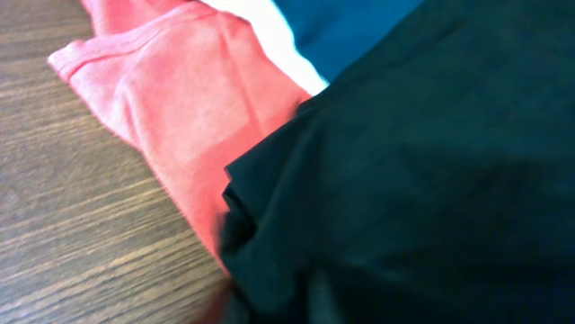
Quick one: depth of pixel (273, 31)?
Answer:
Pixel (273, 31) sits about 0.137 m away.
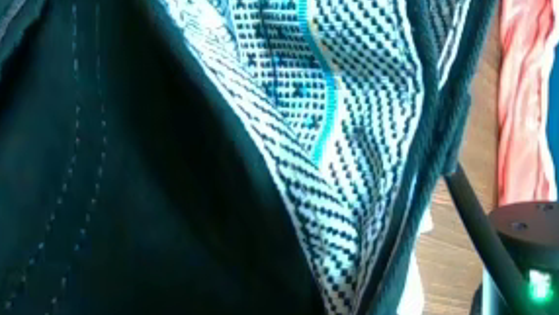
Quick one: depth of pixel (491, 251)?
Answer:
Pixel (491, 251) sits about 0.198 m away.
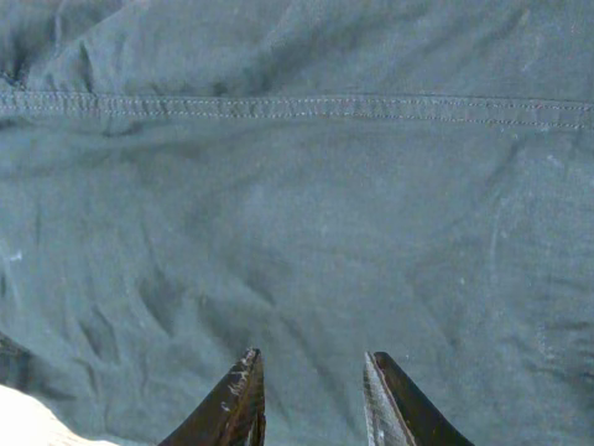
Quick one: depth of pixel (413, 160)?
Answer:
Pixel (413, 160) sits about 0.182 m away.
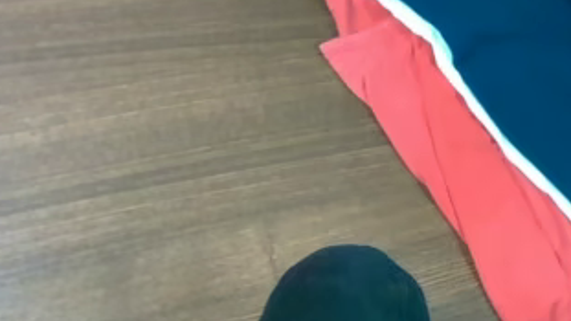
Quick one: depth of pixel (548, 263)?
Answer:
Pixel (548, 263) sits about 0.440 m away.
